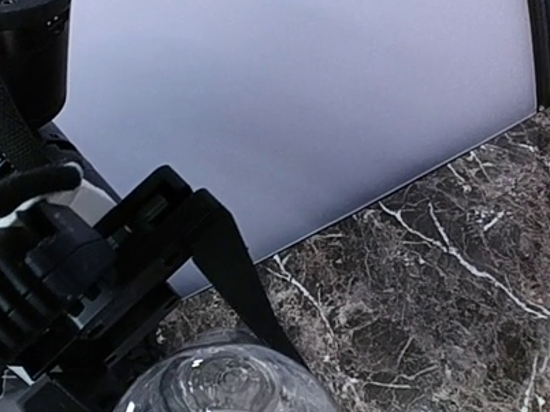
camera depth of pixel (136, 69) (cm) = 49.1
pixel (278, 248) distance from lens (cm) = 68.8
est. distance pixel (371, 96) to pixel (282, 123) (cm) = 12.8
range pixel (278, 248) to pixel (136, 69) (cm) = 33.2
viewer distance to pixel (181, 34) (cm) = 48.7
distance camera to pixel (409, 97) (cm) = 62.3
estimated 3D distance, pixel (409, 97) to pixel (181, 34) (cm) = 32.1
